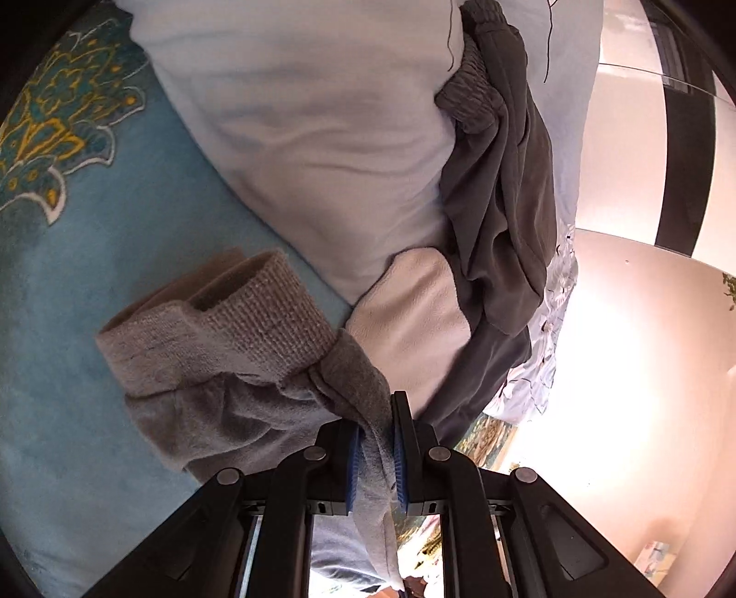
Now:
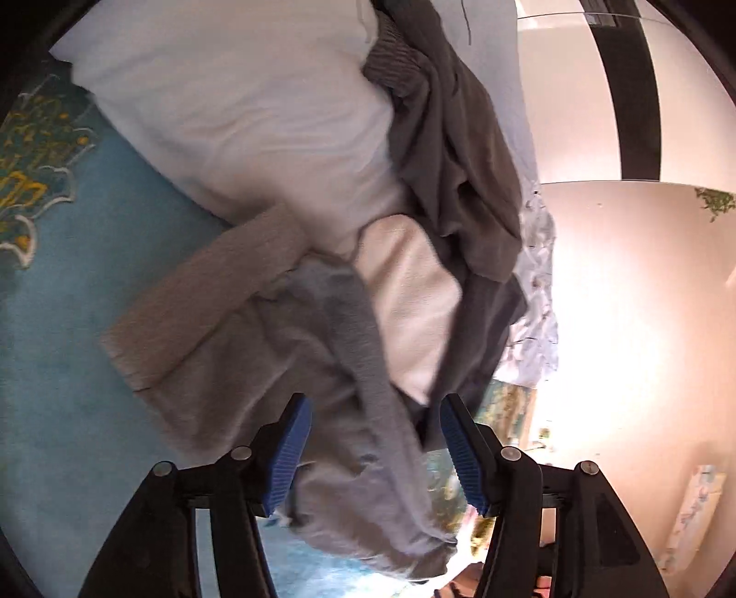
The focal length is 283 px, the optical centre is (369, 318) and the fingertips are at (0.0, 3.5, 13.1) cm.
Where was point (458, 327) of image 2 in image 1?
[460, 364]
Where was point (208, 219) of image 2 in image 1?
[246, 214]
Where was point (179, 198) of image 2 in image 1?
[220, 186]
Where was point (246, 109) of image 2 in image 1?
[309, 117]
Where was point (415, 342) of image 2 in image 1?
[417, 368]
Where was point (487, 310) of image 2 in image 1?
[491, 355]
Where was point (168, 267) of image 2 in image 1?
[197, 255]
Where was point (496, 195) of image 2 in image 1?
[529, 249]
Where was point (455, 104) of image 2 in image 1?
[518, 153]
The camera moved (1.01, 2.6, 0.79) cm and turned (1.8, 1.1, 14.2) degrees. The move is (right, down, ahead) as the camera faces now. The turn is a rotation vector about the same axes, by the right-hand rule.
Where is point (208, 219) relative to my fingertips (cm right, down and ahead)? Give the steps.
Match in image 1: (246, 214)
Lens distortion: too large to triangulate
Depth by eye ≈ 16.1 cm
Right of the camera ≈ -10.9 cm
Down from the camera ≈ -6.7 cm
From the fingertips = (right, down, depth) - fingertips = (-10.9, -6.7, 16.1) - (0.0, 3.5, 13.1) = (-10.9, -10.2, 3.0) cm
Between the fingers? no
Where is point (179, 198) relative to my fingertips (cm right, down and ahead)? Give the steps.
Match in image 1: (220, 186)
Lens distortion: too large to triangulate
Depth by eye ≈ 14.2 cm
Right of the camera ≈ -12.5 cm
Down from the camera ≈ -7.9 cm
From the fingertips = (right, down, depth) - fingertips = (-12.5, -7.9, 14.2) - (0.0, 3.5, 13.1) = (-12.5, -11.4, 1.1) cm
Between the fingers? no
